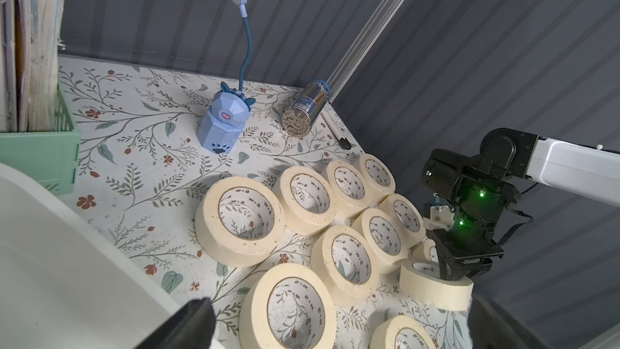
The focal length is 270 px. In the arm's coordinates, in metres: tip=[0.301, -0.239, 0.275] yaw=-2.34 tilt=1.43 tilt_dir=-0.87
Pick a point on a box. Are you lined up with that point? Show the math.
Box: at (34, 251)
Where the gripper would land, going straight down: below the picture
Gap right in the picture ≈ -0.158 m
Gap up in the picture ≈ 0.094 m
Picture right, in the arm's axes = (cos(yaw), sin(yaw)) = (cos(-2.34), sin(-2.34)) = (-0.696, -0.718)
Picture up, in the arm's axes = (-sin(yaw), cos(yaw)) = (0.718, -0.696)
Move = gap right × picture right + gap up × picture up = -0.158 × (-0.696, -0.718) + 0.094 × (0.718, -0.696) = (0.177, 0.048) m
Target = tip + move = (0.301, -0.239) + (0.177, 0.048) = (0.478, -0.191) m
Distance to move = √(0.177² + 0.048²) = 0.183 m
Lined up (within 0.02 m)? 0.183 ≥ 0.02, so no
